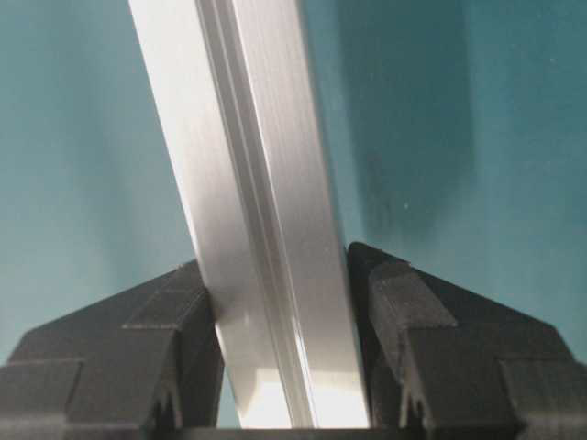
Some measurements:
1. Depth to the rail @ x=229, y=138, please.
11.8 cm
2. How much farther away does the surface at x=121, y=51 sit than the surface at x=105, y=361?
17.0 cm
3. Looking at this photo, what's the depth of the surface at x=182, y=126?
11.8 cm
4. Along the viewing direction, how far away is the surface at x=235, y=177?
12.0 cm
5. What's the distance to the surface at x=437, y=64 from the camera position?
24.8 cm
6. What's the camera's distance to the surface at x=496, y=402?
7.7 cm
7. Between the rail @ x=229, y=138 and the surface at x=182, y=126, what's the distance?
1.0 cm
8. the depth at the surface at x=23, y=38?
25.2 cm
